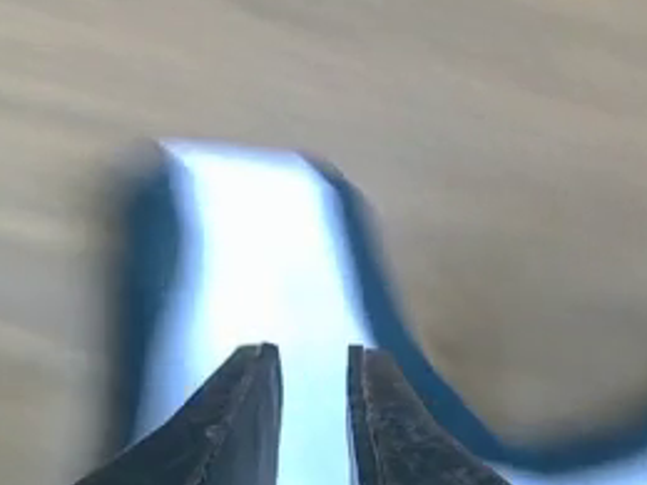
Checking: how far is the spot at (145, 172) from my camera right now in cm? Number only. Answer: 28
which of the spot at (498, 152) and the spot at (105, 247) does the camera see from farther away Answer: spot at (498, 152)
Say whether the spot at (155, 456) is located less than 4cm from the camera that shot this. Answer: No
